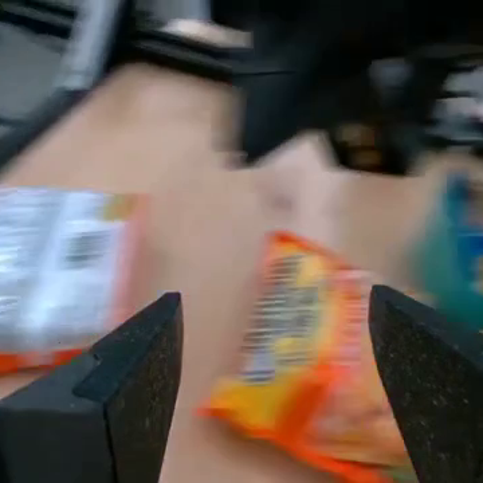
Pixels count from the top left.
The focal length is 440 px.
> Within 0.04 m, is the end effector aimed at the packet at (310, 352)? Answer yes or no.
No
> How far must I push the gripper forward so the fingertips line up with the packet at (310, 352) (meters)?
It's 0.102 m.
